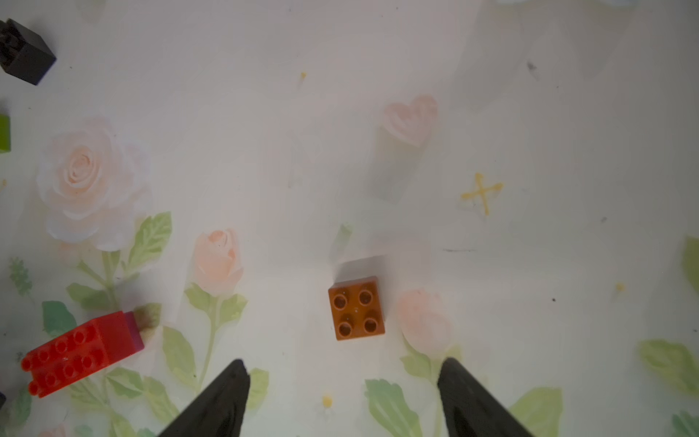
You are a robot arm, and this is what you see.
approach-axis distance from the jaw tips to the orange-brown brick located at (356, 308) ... 6cm
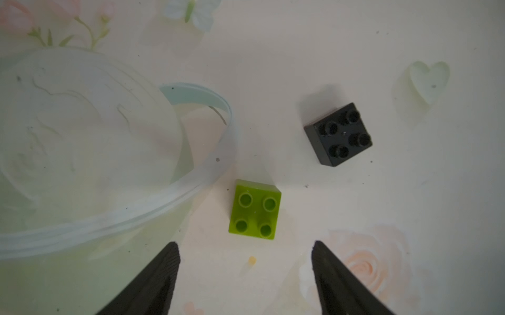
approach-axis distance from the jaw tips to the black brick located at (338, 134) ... 6cm
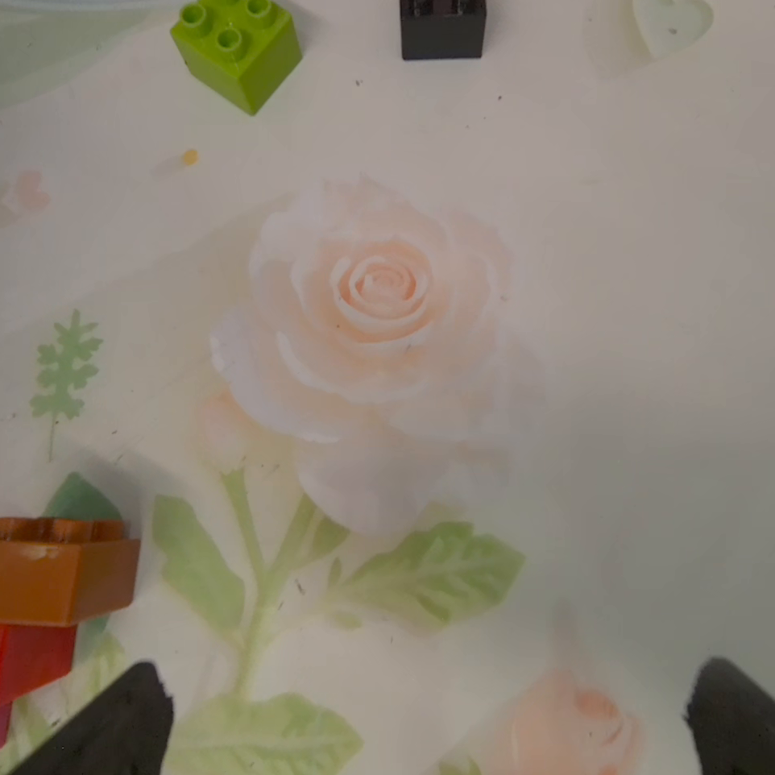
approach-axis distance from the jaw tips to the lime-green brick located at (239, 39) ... 15cm
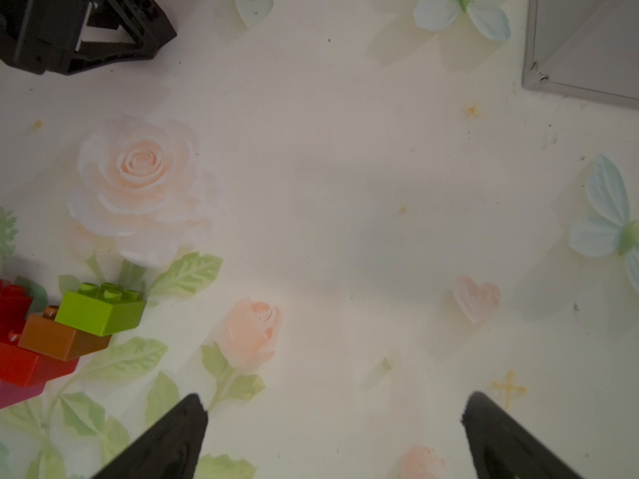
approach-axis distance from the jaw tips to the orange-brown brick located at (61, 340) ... 6cm
